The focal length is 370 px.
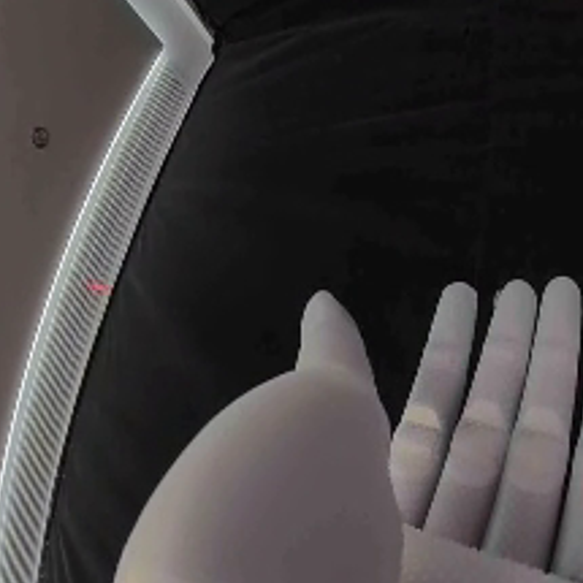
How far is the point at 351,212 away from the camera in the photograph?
71.0 cm

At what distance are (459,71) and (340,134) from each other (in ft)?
0.951

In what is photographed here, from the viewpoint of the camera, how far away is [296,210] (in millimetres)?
798

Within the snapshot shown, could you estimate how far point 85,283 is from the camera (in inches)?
43.16

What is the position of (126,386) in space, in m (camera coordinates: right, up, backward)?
(-0.441, -0.190, -0.913)

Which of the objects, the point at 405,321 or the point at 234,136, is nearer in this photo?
the point at 405,321

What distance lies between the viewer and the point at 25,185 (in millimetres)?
1008

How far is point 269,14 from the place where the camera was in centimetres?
124.2

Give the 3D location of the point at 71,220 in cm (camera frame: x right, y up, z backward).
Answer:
(-72.3, 20.0, -110.8)

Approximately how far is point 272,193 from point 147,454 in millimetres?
558

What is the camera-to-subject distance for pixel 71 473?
944 mm

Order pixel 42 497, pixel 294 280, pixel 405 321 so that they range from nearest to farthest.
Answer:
pixel 405 321 → pixel 294 280 → pixel 42 497

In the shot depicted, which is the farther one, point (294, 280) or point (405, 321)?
point (294, 280)

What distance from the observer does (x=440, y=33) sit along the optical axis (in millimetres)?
785

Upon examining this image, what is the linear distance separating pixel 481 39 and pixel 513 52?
9.2 cm

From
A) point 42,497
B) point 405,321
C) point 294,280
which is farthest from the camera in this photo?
point 42,497

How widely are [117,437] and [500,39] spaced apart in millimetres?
1186

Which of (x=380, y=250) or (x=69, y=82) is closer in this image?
(x=380, y=250)

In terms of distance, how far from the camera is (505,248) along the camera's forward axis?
0.512 metres

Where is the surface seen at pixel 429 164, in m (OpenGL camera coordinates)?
(0.256, 0.199, -0.654)

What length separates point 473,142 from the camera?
2.033ft

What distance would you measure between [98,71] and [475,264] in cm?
127.1

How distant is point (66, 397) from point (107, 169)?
604 mm
